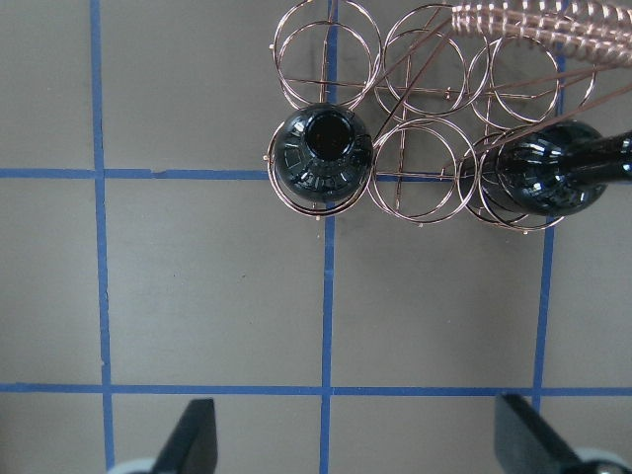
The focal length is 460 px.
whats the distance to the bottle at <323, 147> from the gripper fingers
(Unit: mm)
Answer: 125
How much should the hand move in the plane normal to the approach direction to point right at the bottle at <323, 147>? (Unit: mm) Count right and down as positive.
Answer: -10, -97
